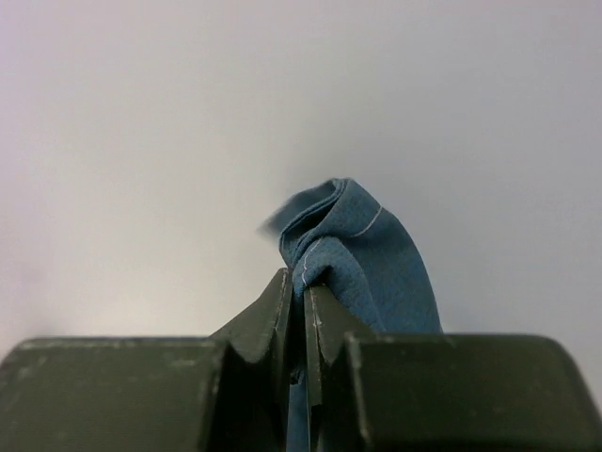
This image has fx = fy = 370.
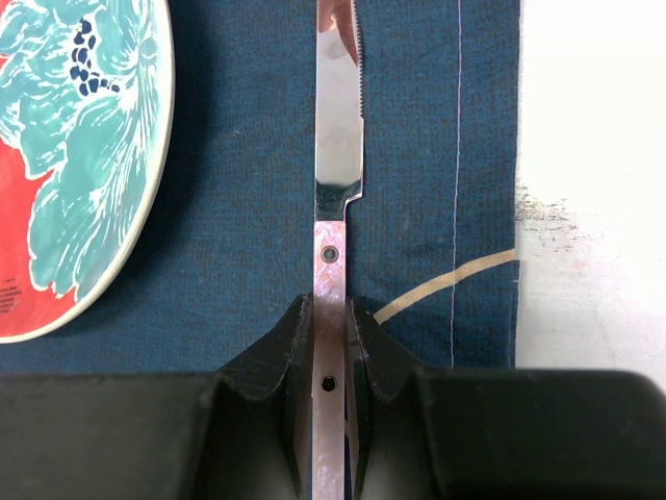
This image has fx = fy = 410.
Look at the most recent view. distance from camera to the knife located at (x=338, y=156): 149 mm
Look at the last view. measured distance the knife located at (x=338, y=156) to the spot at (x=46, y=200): 154 mm
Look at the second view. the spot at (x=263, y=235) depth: 163 mm
